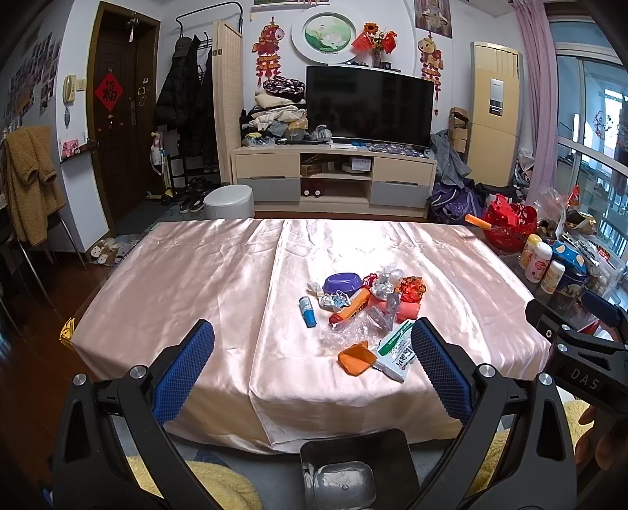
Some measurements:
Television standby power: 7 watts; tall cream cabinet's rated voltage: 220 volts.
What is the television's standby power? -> 7 watts
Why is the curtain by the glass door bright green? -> The curtain by the glass door isn't green; it is a pinkish purple.
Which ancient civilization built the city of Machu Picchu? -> Machu Picchu was built by the Inca civilization in the 15th century.
I'd like the distance from the camera to the spot near (x=408, y=312). Answer in centimeters. -> The depth is 36.8 cm.
what is distance of the blue tube near (x=307, y=312) to the camera
Answer in centimeters. -> 38.4 cm.
Need the closer of the white stool near (x=229, y=202) and the orange stick wrapper near (x=351, y=308) to the camera. -> Going with the orange stick wrapper.
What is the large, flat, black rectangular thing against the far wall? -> A television
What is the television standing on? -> The television is standing on a long, low cabinet with grey and cream fronts.
